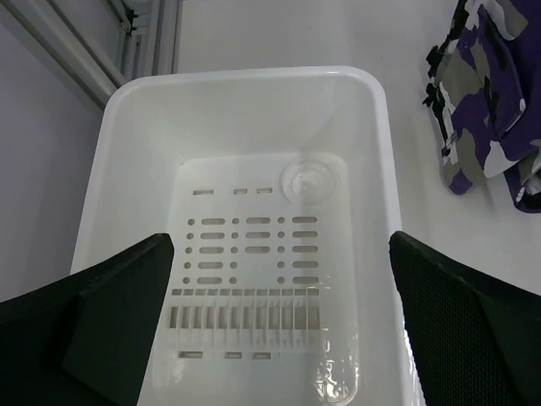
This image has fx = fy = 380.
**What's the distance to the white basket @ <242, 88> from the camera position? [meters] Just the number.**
0.383

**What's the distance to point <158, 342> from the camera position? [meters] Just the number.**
0.434

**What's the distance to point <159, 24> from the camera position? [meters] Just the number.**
0.595

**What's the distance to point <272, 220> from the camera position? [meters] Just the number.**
0.469

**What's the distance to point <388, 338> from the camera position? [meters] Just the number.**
0.305

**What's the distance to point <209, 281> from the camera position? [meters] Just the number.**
0.452

